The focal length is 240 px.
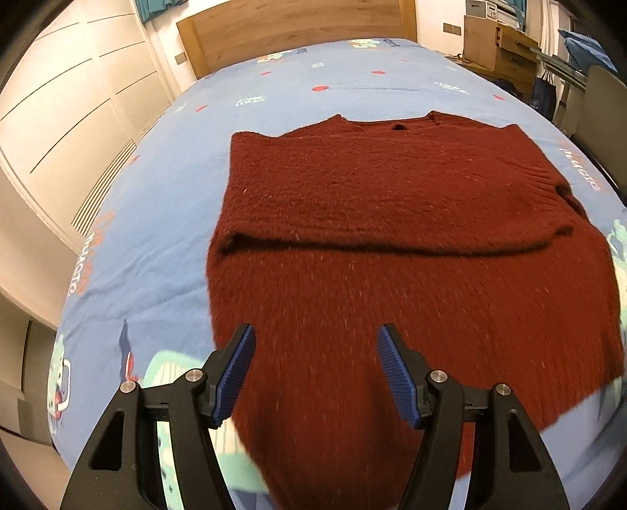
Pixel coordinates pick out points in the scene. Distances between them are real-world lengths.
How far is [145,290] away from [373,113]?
495mm

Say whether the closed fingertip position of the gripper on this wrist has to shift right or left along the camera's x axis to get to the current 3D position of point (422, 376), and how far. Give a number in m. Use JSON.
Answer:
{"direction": "right", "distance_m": 0.040}

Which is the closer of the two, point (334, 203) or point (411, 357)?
point (411, 357)

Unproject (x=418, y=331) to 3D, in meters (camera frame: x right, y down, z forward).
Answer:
(0.080, 0.053, 0.169)

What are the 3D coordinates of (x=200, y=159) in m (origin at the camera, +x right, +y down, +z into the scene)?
(-0.237, -0.214, 0.422)

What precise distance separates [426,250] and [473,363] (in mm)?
108

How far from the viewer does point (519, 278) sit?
167 millimetres

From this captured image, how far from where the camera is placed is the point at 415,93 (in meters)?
0.45

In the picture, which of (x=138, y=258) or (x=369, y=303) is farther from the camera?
(x=138, y=258)

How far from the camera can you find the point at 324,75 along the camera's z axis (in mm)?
627

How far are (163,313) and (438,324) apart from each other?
0.28 meters

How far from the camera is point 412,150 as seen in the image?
0.27 metres

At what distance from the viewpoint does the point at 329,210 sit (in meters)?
0.23

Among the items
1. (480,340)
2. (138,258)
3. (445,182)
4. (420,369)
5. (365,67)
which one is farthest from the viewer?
(365,67)

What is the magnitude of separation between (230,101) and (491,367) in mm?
902

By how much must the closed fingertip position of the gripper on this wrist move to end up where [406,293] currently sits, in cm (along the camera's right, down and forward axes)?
(7.6, -1.0, 5.6)

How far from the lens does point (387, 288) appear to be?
0.630 ft

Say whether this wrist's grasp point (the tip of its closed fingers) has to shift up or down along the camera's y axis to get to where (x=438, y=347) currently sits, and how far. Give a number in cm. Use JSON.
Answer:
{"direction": "down", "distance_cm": 3.0}

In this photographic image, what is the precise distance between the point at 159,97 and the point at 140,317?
166.3 cm

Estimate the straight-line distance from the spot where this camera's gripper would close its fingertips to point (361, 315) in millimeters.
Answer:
66

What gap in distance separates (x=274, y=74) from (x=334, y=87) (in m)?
0.43

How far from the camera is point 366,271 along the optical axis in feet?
0.67

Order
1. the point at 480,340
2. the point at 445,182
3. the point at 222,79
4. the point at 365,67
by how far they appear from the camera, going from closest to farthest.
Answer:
1. the point at 480,340
2. the point at 445,182
3. the point at 365,67
4. the point at 222,79

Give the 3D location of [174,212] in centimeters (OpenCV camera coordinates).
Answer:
(-22.3, -8.0, 32.9)

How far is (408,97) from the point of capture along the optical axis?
43.9 centimetres

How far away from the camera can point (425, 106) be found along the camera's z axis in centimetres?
40.3

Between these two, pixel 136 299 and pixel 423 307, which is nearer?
pixel 423 307
